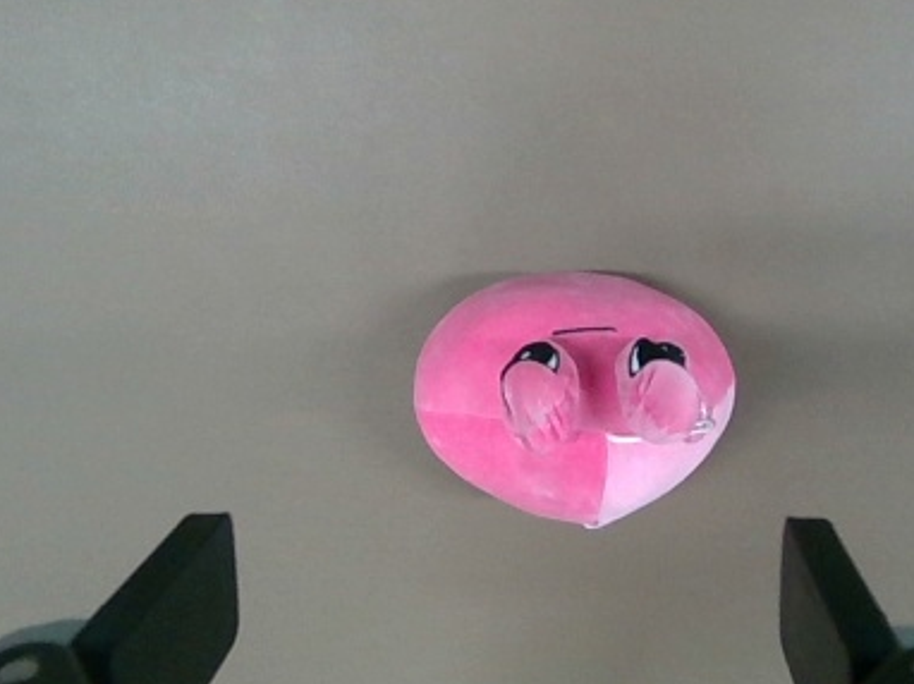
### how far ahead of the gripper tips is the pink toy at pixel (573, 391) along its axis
About 29.7 centimetres

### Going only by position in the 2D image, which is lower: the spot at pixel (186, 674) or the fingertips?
The spot at pixel (186, 674)

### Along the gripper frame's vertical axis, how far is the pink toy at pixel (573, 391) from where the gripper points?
4.8 centimetres down

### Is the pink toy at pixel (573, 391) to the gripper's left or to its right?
Right

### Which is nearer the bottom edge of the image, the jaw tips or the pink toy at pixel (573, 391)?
The jaw tips

